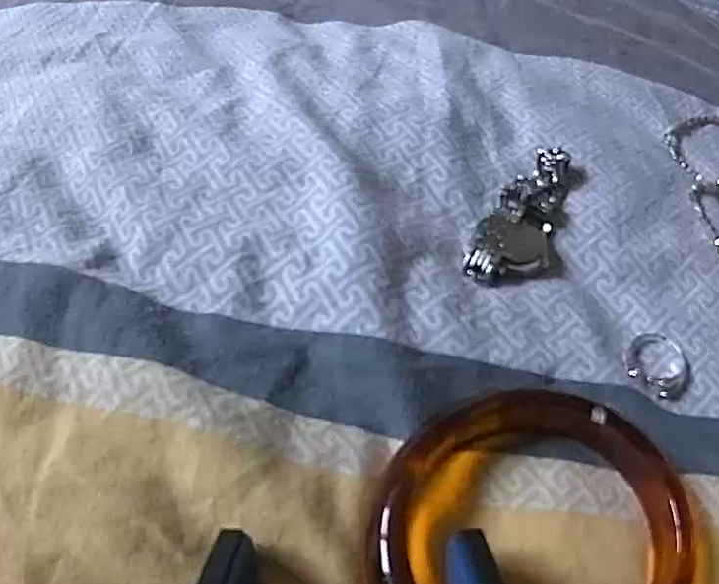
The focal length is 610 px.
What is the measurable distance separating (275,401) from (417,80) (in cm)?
14.9

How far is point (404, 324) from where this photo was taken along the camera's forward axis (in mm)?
153

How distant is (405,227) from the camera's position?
0.573 ft

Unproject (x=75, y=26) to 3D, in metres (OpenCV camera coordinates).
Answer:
(-0.136, -0.135, 0.253)

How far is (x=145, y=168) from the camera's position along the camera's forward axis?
0.18 metres

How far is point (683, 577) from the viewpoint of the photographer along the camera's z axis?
110 mm

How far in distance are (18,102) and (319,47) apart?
126 millimetres

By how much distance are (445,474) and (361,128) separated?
0.405 feet

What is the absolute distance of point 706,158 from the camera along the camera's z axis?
0.23m

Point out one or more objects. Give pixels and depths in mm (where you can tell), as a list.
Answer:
- silver watch [517, 227]: 180 mm
- amber bangle [544, 501]

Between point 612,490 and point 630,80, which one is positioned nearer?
point 612,490

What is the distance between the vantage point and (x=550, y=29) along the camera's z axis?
284 mm

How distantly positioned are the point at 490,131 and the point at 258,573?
0.549ft

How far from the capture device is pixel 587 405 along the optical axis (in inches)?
5.35

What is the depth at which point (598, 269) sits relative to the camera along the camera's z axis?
174 millimetres

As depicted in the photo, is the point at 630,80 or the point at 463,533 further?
the point at 630,80

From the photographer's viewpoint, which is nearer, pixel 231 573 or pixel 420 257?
pixel 231 573

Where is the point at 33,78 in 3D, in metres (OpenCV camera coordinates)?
(-0.136, -0.096, 0.220)
